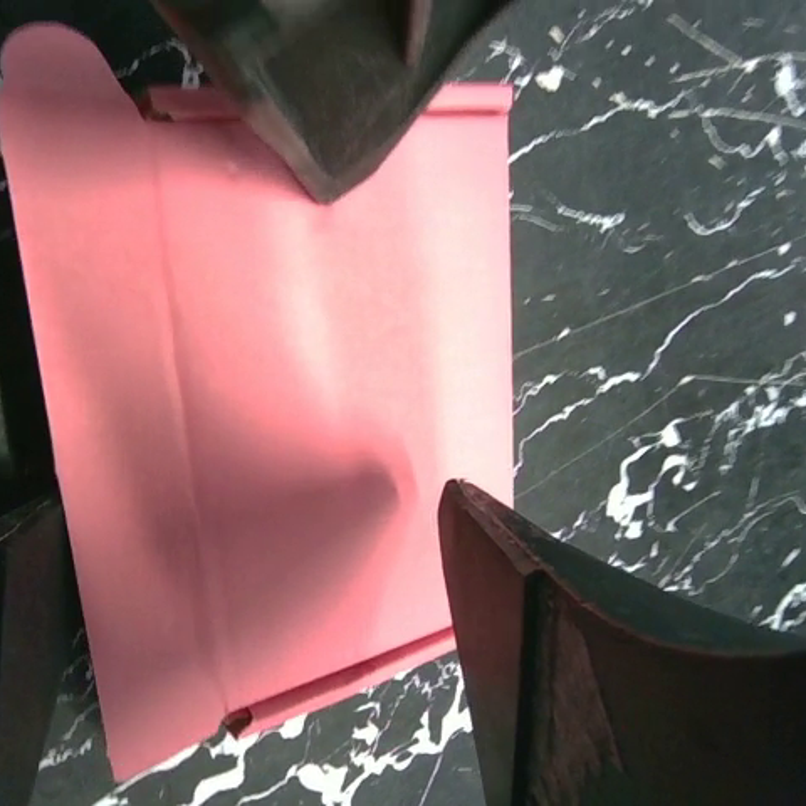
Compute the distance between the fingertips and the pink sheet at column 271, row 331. about 3.4 cm
